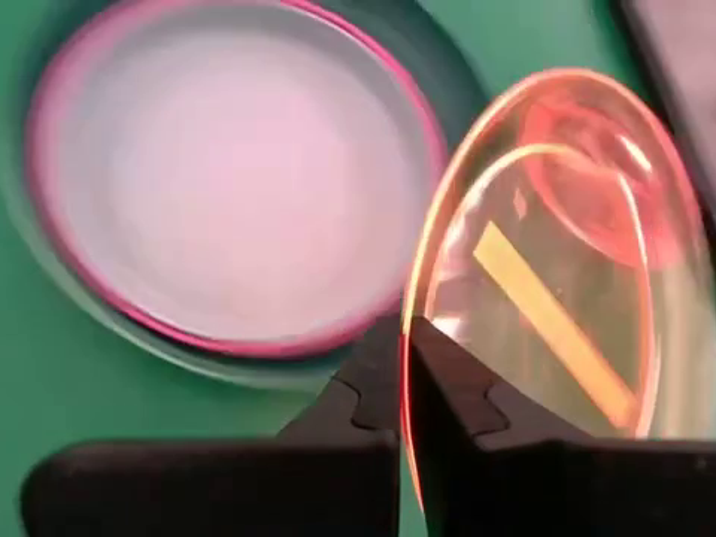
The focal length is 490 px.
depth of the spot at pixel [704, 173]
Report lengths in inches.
The depth is 15.8 in.

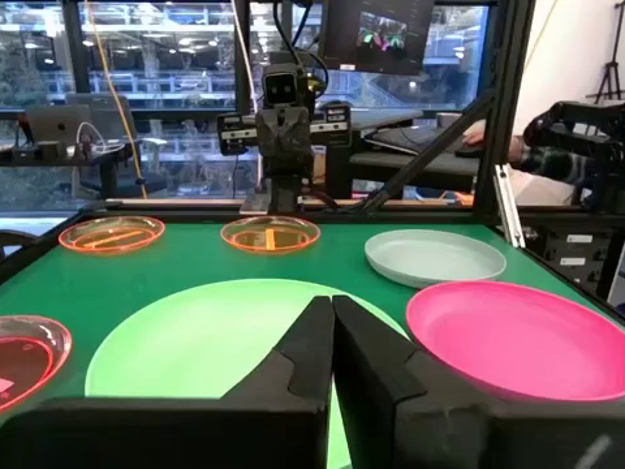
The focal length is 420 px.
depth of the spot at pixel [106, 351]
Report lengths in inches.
The depth is 12.8 in.

